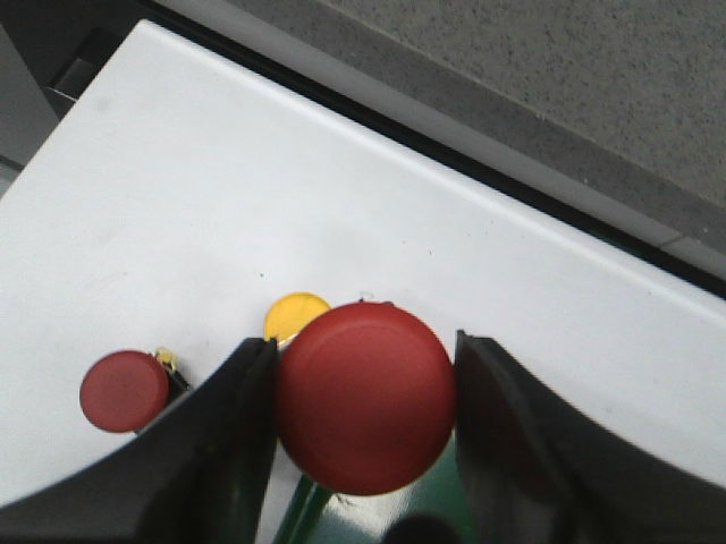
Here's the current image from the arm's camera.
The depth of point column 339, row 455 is 4.3 in.
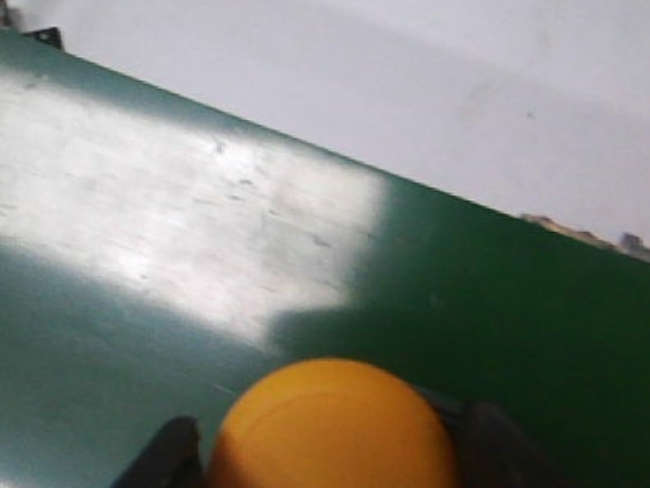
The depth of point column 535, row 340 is 10.7 in.
